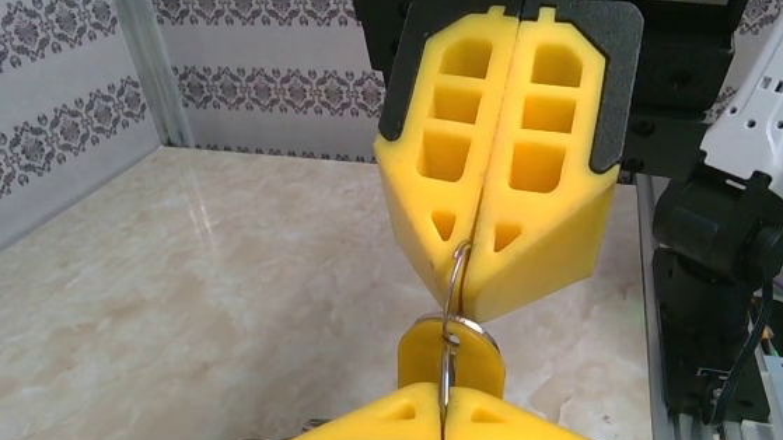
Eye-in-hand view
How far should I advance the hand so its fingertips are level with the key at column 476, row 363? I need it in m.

Approximately 0.010 m.

